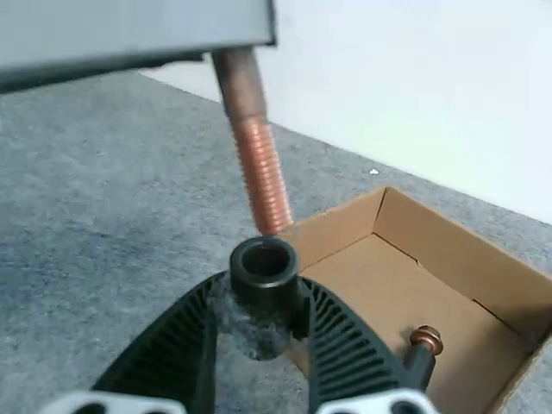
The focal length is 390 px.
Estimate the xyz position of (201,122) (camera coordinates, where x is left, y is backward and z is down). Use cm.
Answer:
(11.3, -52.3, -11.4)

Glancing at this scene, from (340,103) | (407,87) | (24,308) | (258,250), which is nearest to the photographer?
(258,250)

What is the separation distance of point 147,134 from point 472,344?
40.7 centimetres

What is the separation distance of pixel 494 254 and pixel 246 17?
0.849ft

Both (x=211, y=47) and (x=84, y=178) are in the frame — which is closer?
(x=211, y=47)

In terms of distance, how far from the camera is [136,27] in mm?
70

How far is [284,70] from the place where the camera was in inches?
19.71

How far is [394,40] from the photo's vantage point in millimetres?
413

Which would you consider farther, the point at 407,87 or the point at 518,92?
the point at 407,87

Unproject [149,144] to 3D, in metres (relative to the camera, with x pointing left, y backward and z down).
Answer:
(0.159, -0.456, -0.074)

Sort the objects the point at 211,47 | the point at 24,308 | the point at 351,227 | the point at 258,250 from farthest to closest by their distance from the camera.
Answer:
the point at 351,227 > the point at 24,308 > the point at 258,250 > the point at 211,47

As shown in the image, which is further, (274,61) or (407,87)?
(274,61)

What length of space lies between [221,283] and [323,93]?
41.4 cm

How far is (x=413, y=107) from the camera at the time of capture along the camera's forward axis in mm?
431

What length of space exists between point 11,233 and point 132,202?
0.094m

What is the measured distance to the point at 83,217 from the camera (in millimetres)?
331

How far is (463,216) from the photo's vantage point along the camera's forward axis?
39.8cm

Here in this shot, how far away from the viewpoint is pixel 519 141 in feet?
1.280

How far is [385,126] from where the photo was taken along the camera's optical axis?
45.8 cm

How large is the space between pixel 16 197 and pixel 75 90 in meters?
0.284

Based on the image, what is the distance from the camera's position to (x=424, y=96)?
0.420 meters

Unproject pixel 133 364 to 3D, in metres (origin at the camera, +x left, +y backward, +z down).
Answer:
(0.032, -0.083, 0.033)

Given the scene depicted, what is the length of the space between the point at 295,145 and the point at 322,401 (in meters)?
0.437
